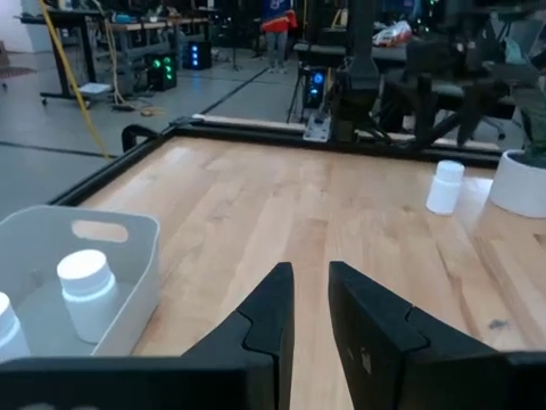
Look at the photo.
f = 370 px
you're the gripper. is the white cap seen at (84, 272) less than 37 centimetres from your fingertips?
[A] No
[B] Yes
[B]
